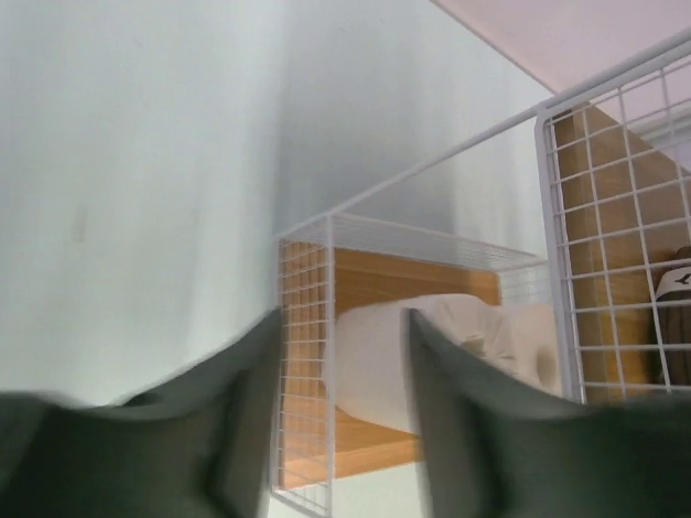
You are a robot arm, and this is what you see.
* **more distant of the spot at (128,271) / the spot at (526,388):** the spot at (128,271)
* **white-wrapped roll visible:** YES
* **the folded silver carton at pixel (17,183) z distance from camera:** not visible
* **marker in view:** NO
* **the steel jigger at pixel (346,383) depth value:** can't see any steel jigger
